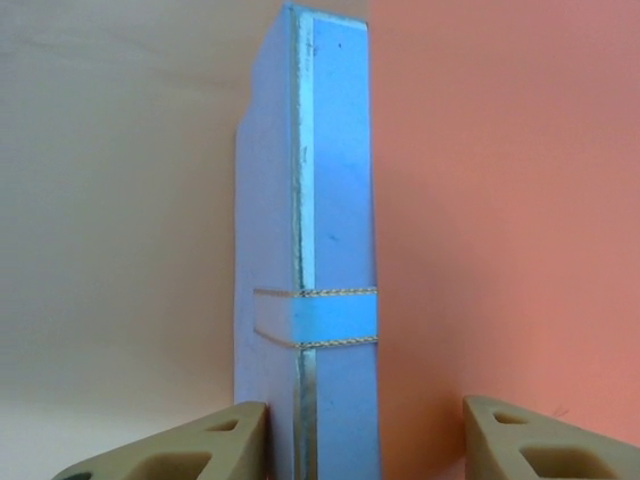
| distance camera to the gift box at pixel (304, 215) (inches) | 3.0 |
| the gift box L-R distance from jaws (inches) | left by 0.4 |
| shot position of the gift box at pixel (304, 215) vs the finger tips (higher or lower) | higher |
